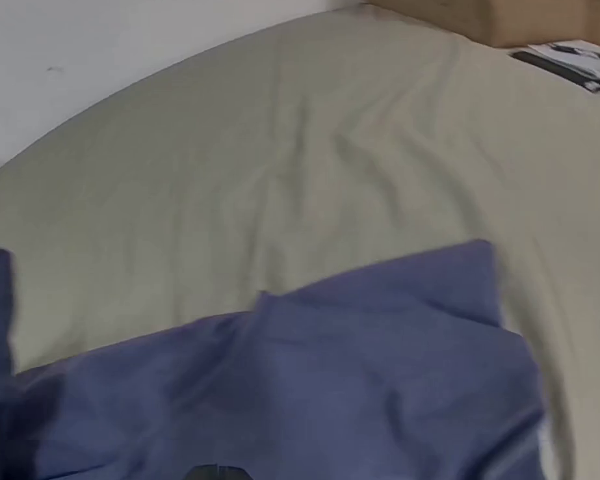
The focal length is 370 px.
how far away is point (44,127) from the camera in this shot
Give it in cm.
Approximately 97.4 centimeters

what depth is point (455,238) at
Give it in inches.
Approximately 10.4 inches

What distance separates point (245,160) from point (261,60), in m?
Approximately 0.416 meters

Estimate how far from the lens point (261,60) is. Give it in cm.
Approximately 71.6 centimeters

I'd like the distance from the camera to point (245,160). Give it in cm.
Approximately 41.0 centimeters

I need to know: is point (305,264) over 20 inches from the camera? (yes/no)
No

